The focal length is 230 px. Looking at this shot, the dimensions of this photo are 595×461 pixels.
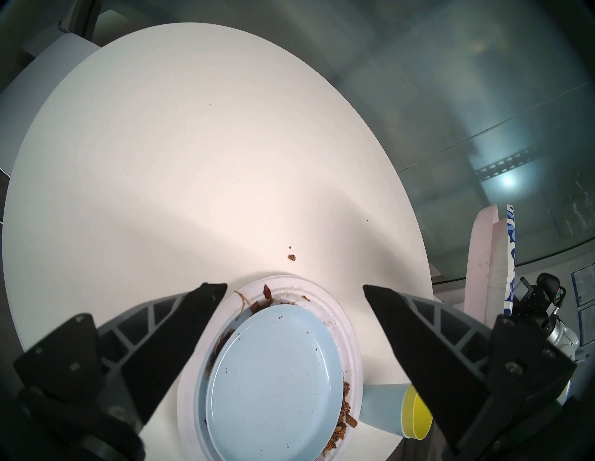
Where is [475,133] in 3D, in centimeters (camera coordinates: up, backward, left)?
(35.1, -73.0, -66.1)

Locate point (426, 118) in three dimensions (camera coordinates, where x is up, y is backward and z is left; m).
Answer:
(0.397, -0.752, -0.466)

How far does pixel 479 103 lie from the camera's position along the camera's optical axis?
63.9cm

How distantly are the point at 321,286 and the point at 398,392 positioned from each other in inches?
6.94

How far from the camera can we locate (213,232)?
0.250 m

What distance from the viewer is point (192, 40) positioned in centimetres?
31.5

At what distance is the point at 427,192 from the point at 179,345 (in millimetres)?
1182

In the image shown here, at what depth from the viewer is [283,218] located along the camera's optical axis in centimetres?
32.9

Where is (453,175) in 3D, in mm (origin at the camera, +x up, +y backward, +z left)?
(234, -908, -678)

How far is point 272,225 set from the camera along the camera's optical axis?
1.022ft

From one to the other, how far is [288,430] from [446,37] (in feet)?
3.130

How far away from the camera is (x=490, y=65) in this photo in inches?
20.92

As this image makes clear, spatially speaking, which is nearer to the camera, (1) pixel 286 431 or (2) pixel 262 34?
(1) pixel 286 431

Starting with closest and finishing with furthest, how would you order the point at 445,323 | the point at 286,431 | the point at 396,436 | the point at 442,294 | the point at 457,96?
the point at 445,323 < the point at 286,431 < the point at 396,436 < the point at 457,96 < the point at 442,294

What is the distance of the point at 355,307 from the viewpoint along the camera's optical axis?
37.6cm

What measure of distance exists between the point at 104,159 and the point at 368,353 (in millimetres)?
449

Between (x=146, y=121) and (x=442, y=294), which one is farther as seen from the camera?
(x=442, y=294)

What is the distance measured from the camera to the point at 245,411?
0.666 feet

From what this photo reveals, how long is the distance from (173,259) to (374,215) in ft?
1.469

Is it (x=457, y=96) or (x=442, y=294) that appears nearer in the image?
(x=457, y=96)

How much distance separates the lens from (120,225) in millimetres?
188

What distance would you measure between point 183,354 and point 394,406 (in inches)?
11.84

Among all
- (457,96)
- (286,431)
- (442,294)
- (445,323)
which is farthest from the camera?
(442,294)
